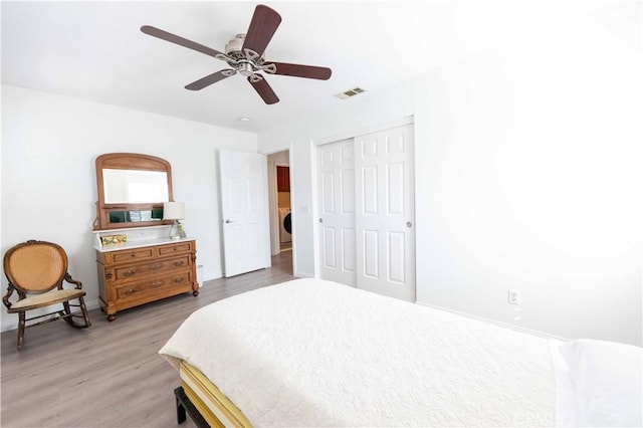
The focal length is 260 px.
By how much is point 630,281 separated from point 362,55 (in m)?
2.48

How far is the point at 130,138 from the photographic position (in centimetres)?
330

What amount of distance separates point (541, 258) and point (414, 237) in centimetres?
103

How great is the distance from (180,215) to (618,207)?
13.5 feet

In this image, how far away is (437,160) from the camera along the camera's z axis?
8.27ft

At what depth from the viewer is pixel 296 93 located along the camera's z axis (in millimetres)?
2932

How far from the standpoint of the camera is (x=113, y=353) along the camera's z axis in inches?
83.4

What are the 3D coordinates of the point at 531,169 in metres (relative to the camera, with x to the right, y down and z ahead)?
(1.62, -0.34, 2.03)

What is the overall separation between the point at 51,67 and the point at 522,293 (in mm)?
4333

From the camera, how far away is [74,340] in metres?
2.34

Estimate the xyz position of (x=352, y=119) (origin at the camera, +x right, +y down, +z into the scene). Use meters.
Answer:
(0.37, -1.15, 3.21)

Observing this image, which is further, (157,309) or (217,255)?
(217,255)

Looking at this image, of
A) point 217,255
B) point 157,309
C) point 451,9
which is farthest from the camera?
point 217,255

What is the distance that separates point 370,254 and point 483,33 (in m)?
2.30

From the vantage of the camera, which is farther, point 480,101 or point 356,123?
point 356,123

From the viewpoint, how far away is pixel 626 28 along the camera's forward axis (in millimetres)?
1676

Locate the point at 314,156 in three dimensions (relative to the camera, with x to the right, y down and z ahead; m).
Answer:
(-0.09, -0.82, 3.74)

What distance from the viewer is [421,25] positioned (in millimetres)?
1826

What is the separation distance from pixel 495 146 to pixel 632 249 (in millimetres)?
1089

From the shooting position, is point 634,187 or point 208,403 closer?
point 208,403

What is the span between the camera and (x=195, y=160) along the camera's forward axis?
3.87 m

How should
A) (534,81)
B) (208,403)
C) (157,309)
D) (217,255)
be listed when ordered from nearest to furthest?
(208,403)
(534,81)
(157,309)
(217,255)

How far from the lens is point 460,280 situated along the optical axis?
8.00 feet
